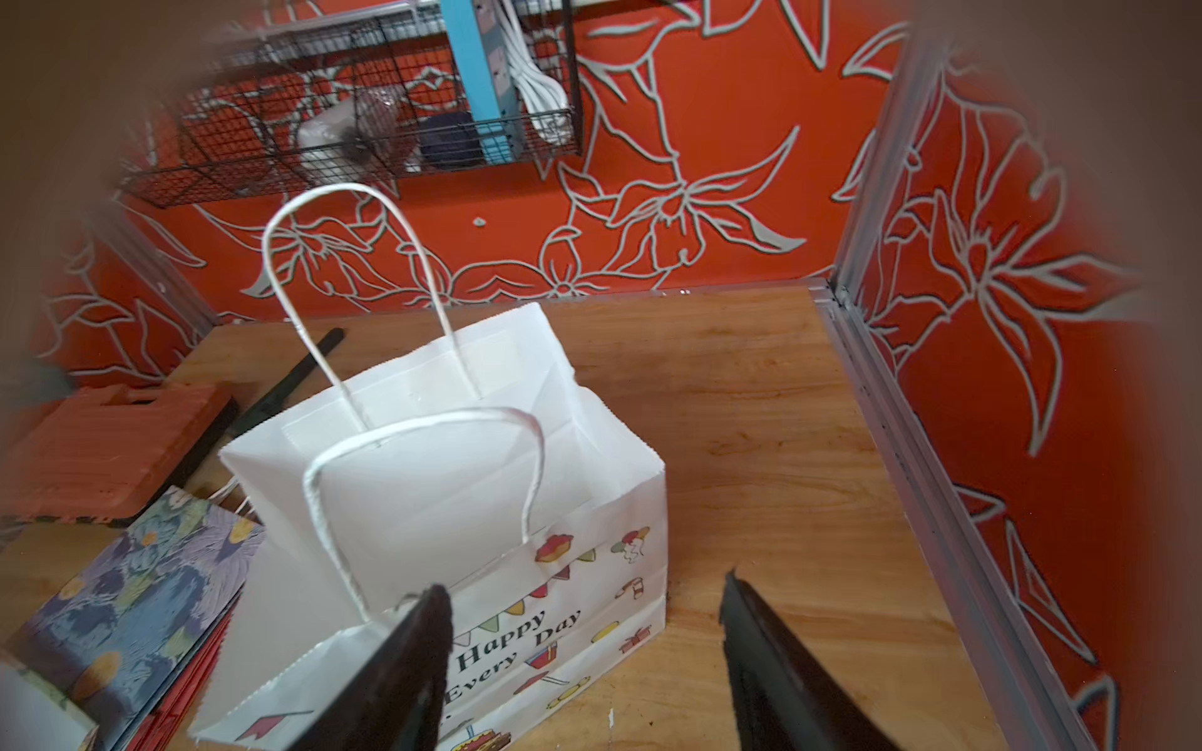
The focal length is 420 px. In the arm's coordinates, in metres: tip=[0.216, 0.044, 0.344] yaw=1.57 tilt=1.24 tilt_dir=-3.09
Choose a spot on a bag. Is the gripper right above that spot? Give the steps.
Bag: at (553, 577)
Spot straight below the gripper: below the picture
Gap right in the picture ≈ -0.039 m
Gap up in the picture ≈ 0.053 m
Picture right, in the arm's axes = (cos(yaw), sin(yaw)) = (cos(1.57), sin(1.57)) = (0.001, 1.000)
Picture up, in the arm's axes = (-sin(yaw), cos(yaw)) = (-1.000, 0.001)
Move = gap right · picture right + gap up · picture up = -0.039 · (0.001, 1.000) + 0.053 · (-1.000, 0.001) = (-0.053, -0.039) m
Goal = tip + move = (0.216, 0.044) + (-0.053, -0.039) = (0.163, 0.005) m
Distance to move = √((-0.053)² + (-0.039)²) = 0.066 m
Lined up (within 0.02 m)? 0.066 ≥ 0.02, so no
